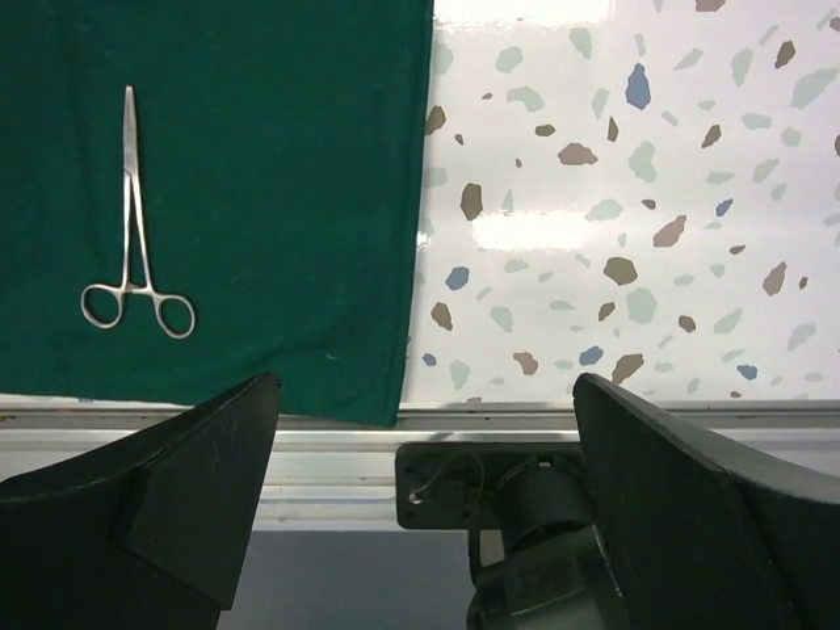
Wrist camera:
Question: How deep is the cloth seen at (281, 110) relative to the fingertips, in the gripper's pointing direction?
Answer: 17.4cm or so.

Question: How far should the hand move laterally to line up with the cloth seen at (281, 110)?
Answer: Something like 7.6cm to the left.

